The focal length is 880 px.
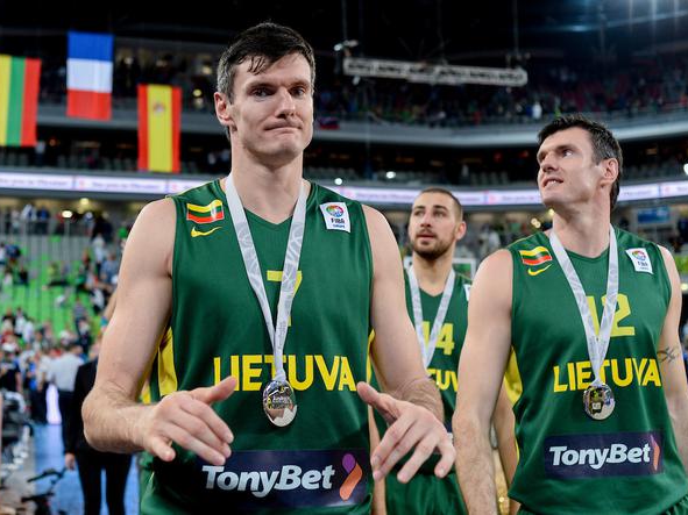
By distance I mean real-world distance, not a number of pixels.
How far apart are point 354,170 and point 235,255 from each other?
118ft

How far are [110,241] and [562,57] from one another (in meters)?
22.7

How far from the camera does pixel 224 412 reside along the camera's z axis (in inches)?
94.9

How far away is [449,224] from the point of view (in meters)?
5.86

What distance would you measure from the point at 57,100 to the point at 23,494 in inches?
981

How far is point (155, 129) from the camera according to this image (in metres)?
20.8

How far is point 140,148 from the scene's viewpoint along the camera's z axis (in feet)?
68.2

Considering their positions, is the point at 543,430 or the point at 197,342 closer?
the point at 197,342

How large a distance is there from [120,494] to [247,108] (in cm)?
576

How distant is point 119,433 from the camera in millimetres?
2107

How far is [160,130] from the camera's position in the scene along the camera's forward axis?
20852mm

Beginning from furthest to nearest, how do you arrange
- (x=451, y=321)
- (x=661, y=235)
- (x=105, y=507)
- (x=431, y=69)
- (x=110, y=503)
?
(x=661, y=235) → (x=431, y=69) → (x=105, y=507) → (x=110, y=503) → (x=451, y=321)

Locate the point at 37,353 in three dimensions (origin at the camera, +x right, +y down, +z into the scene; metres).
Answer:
(-6.86, 2.17, 19.60)

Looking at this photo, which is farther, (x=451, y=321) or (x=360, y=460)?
(x=451, y=321)

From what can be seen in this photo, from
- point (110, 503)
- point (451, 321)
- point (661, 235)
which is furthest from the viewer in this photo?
point (661, 235)

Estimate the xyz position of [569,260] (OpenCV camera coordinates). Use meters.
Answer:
(0.94, 0.01, 3.70)

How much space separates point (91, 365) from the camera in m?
7.53

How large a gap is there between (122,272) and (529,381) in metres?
1.76

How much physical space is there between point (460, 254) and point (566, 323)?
92.2 feet

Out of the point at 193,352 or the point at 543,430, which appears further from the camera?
the point at 543,430

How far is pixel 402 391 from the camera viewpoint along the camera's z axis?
2533 mm

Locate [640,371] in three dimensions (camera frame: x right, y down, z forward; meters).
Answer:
(1.16, 0.45, 3.48)

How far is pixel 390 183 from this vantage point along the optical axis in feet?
115
